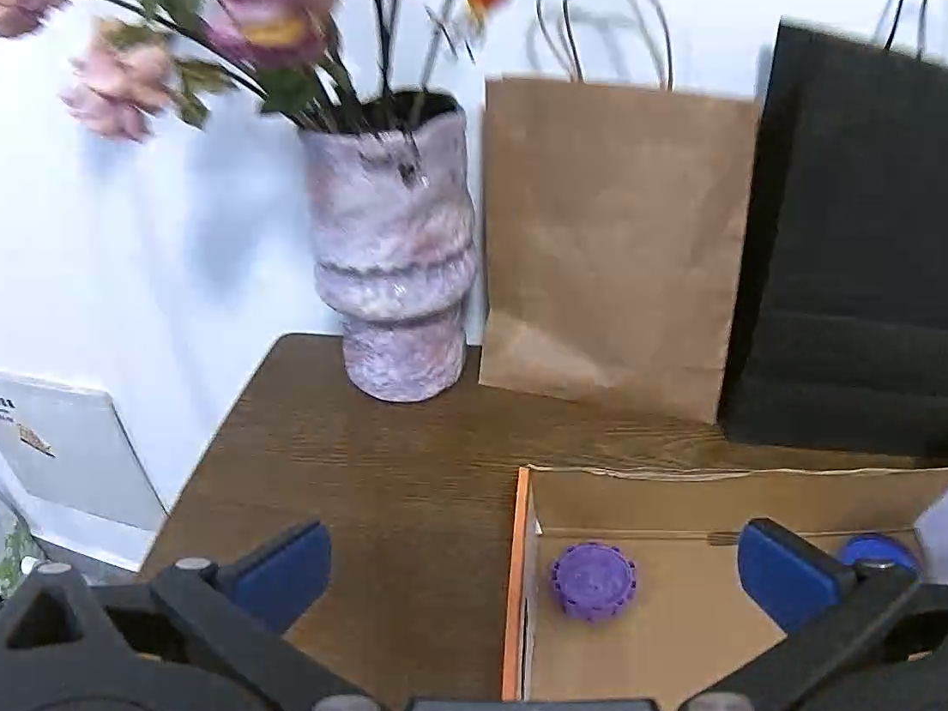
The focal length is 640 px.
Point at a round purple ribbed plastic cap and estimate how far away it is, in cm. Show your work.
Position in the image: (594, 579)
Endpoints: (552, 581), (635, 581)
Span in the image = 635 - 552 = 83 px
True span ~ 5.2 cm
Depth = focal length * true span / span in the image = 640 * 5.2 / 83 = 40.1 cm
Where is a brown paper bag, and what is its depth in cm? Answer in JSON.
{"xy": [618, 191], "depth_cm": 45.8}
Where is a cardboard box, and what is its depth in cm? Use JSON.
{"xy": [690, 625], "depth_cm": 37.7}
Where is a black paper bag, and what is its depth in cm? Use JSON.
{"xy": [914, 195], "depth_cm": 37.9}
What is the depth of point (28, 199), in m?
0.574
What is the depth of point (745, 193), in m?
0.439
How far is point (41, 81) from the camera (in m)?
0.484
